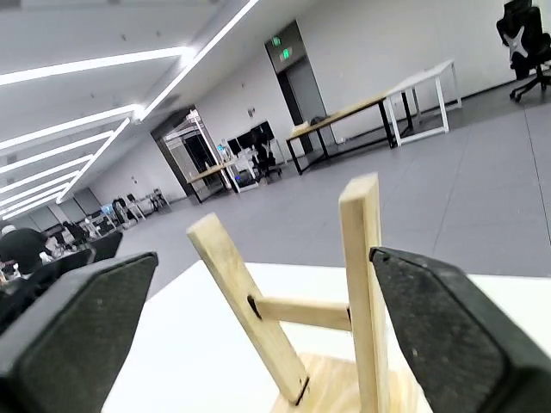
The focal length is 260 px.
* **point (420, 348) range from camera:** 70mm.
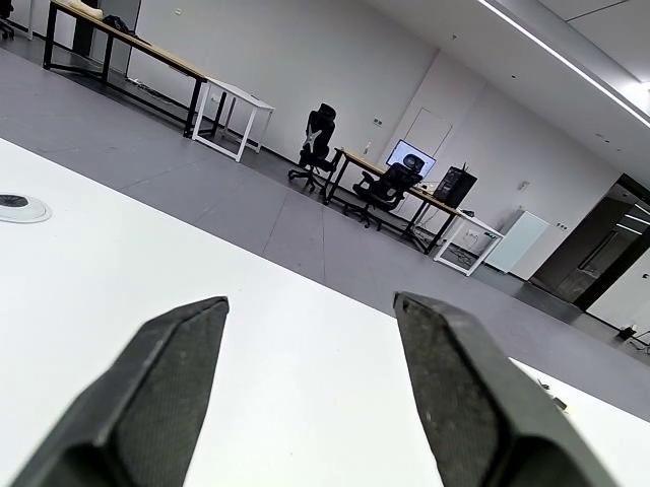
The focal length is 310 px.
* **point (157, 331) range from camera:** 68mm.
